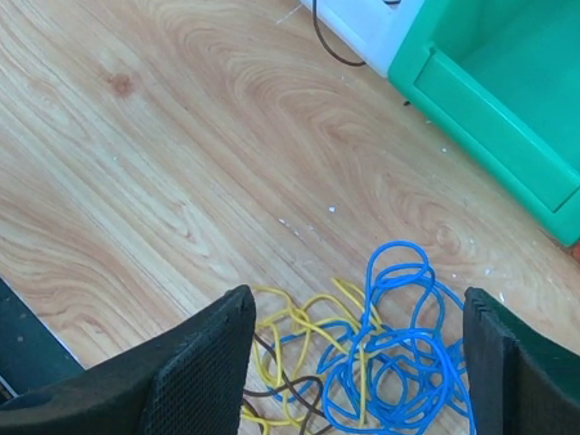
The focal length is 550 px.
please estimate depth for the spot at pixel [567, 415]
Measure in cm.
6.1 centimetres.
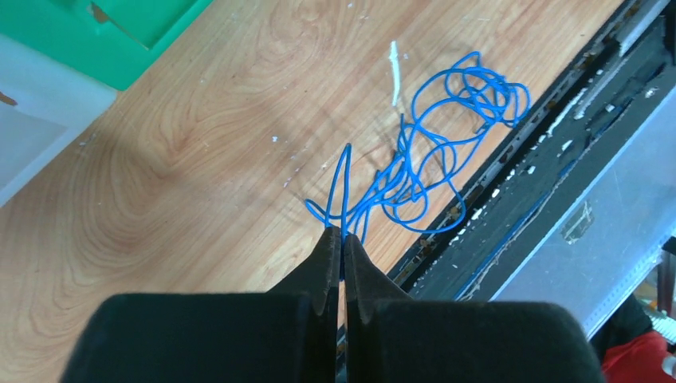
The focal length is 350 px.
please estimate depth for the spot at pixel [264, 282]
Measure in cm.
20.5 centimetres.
